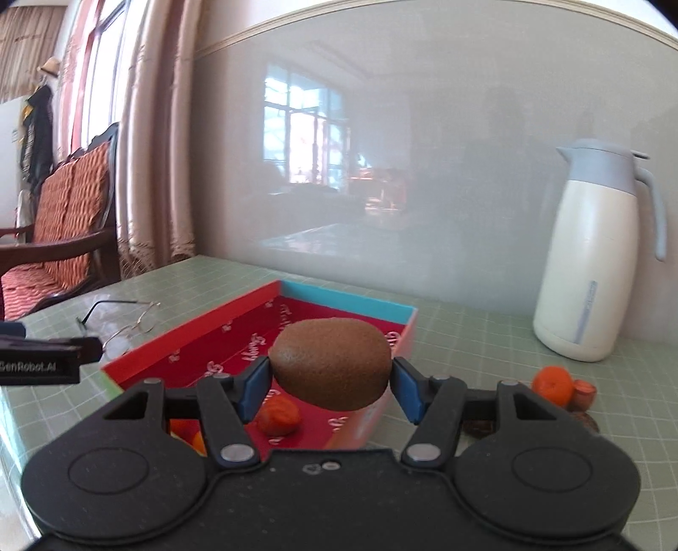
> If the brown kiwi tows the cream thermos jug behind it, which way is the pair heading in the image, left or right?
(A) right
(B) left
B
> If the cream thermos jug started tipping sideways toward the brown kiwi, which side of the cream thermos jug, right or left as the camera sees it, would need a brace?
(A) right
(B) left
B
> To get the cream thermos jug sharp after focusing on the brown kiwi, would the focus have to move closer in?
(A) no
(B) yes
A
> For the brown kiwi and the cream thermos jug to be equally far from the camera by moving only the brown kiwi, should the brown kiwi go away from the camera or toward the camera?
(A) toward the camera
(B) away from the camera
B
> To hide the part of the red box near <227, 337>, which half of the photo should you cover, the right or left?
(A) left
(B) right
A
